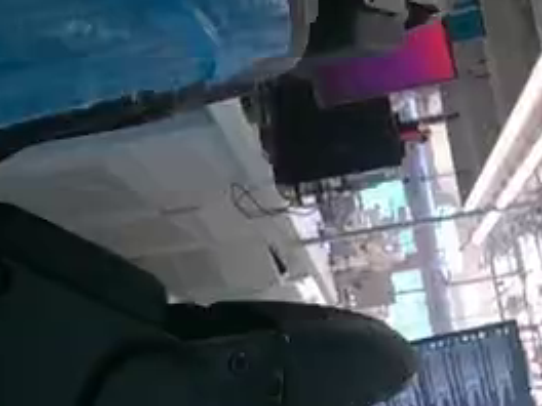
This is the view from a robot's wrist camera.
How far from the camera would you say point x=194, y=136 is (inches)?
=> 71.7 in
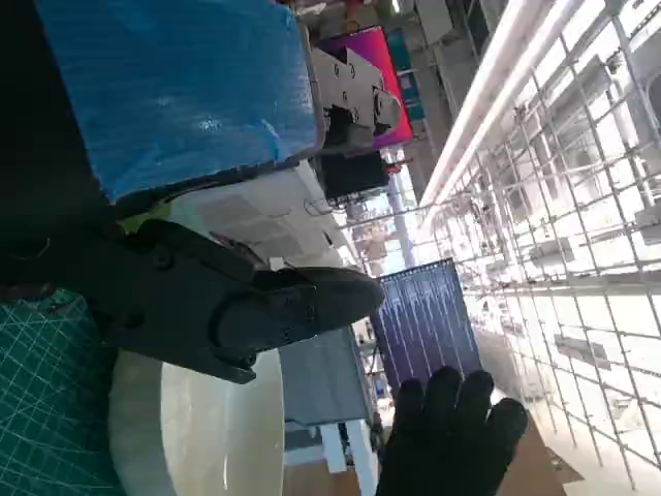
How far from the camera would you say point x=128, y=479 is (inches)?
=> 9.2 in
